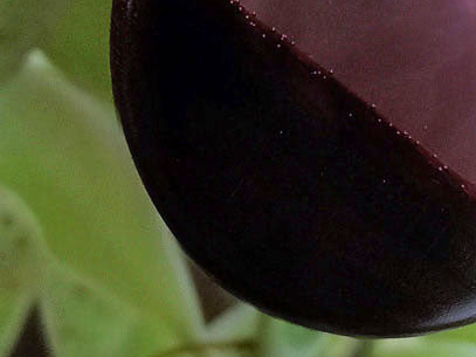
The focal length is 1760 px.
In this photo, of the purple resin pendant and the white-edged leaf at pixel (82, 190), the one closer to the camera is the purple resin pendant.
